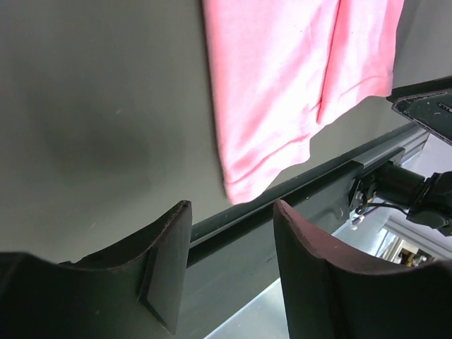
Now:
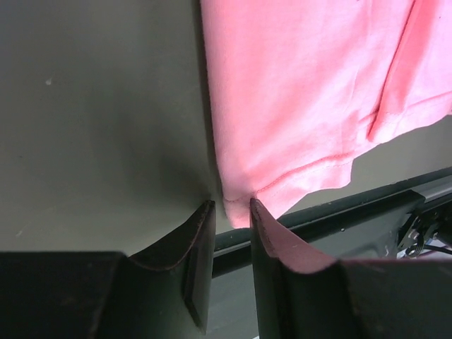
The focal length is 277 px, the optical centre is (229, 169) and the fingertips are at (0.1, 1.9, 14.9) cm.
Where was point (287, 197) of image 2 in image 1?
[267, 175]
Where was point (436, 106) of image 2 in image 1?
[360, 90]
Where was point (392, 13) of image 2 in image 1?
[323, 35]
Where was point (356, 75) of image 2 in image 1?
[306, 80]
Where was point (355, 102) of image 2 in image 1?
[306, 98]
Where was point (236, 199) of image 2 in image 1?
[234, 181]
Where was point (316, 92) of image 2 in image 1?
[280, 95]
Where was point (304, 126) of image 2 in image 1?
[274, 119]
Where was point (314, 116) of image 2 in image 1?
[281, 111]
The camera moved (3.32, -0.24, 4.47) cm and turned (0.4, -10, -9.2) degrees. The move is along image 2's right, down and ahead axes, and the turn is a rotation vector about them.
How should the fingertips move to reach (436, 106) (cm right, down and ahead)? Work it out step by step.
Match in image 1: (360, 90)
Lens distortion: small
With the camera's turn undone = (360, 90) rotated by (-0.4, 10, 9.2) degrees = (437, 112)
Parallax in y = 112 - 106 = 6 px, too small to triangulate
Estimated depth ≈ 20.4 cm
Right of the camera ≈ 15.5 cm
Down from the camera ≈ -4.8 cm
From the fingertips = (right, down, depth) - fingertips = (15.5, -4.8, 20.4) - (0.1, 1.9, 14.9) = (15.4, -6.7, 5.5) cm
Would the fingertips close on that exact spot? no
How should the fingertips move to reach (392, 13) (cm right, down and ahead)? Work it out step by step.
Match in image 1: (323, 35)
Lens distortion: small
With the camera's turn undone = (323, 35) rotated by (-0.4, 10, 9.2) degrees = (403, 48)
Parallax in y = 48 - 13 = 35 px
Pixels from centre = 48 - 169 = -121 px
Depth = (focal length · move down - pixels from centre · move ahead) / parallax = (277 · (-0.24) - (-121) · 4.47) / 35 = (-66.48 - (-540.87)) / 35 = 474.39 / 35 = 13.6 cm
Right of the camera ≈ 8.2 cm
Down from the camera ≈ -7.8 cm
From the fingertips = (right, down, depth) - fingertips = (8.2, -7.8, 13.6) - (0.1, 1.9, 14.9) = (8.1, -9.7, -1.3) cm
Would the fingertips close on that exact spot? no
